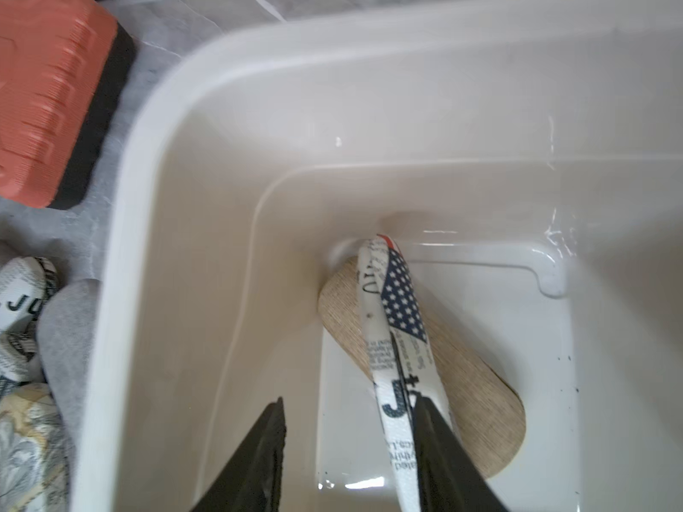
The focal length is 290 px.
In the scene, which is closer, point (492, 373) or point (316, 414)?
point (492, 373)

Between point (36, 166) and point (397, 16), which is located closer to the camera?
point (397, 16)

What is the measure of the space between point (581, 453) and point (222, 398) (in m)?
0.24

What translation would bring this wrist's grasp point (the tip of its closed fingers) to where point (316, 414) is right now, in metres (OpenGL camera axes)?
(-0.019, -0.063, -0.125)

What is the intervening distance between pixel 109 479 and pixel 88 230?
0.31m

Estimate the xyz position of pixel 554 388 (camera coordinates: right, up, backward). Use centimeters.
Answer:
(15.3, -8.9, -20.7)

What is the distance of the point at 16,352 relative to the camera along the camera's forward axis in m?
0.23

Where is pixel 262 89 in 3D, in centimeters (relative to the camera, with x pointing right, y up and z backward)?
(-2.3, 4.5, -8.3)

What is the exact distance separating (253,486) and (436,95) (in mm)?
108

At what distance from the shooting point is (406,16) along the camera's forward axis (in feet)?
0.23

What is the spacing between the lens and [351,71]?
3.04 inches

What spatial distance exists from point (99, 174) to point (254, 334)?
297 millimetres

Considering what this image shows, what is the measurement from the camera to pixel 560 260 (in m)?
0.21

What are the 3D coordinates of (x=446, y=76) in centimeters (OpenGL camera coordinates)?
(2.8, 4.5, -7.8)

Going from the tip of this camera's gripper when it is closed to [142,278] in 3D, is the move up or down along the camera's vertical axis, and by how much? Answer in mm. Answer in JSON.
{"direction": "up", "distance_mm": 45}

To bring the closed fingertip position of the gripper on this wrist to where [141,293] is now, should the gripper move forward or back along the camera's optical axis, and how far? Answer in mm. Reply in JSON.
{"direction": "back", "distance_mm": 18}

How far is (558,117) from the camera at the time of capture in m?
0.09

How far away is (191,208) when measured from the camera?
92 mm

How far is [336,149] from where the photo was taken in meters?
0.11

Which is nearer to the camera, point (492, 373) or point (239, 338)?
point (239, 338)

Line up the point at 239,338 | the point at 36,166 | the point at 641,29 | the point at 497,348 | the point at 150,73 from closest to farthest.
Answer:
the point at 641,29 → the point at 239,338 → the point at 497,348 → the point at 36,166 → the point at 150,73

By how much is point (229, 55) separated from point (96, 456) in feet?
0.34

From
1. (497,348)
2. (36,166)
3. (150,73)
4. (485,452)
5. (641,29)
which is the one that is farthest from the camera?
(150,73)

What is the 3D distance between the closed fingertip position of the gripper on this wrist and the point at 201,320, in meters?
0.06

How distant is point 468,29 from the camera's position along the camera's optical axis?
0.07 metres

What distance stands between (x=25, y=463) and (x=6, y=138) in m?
0.25

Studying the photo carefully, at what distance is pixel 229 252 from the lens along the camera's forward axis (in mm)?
111
